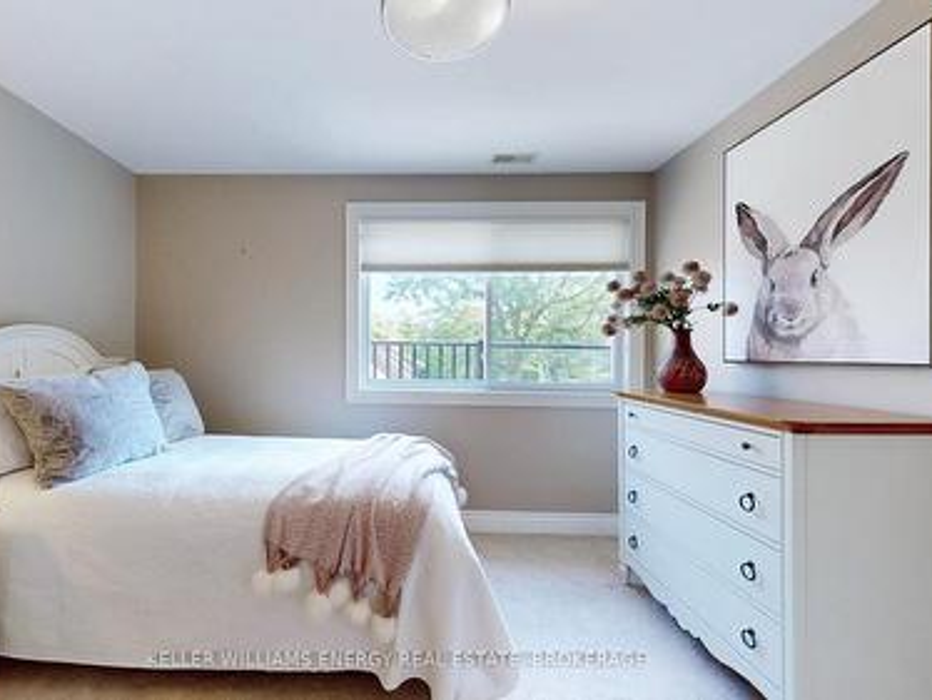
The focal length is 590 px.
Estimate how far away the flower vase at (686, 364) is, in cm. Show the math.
Opposite edges: (683, 326), (683, 395)
Actual span ≈ 29.8 cm
Span in the image = 395 − 326 = 69 px
Depth = focal length × actual span / span in the image = 590 × 29.8 / 69 = 254.8 cm
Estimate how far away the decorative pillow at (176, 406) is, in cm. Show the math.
Opposite edges: (164, 368), (188, 439)
Actual span ≈ 38.3 cm
Span in the image = √((188 − 164)² + (439 − 368)²) = 75 px
Depth = focal length × actual span / span in the image = 590 × 38.3 / 75 = 301.3 cm
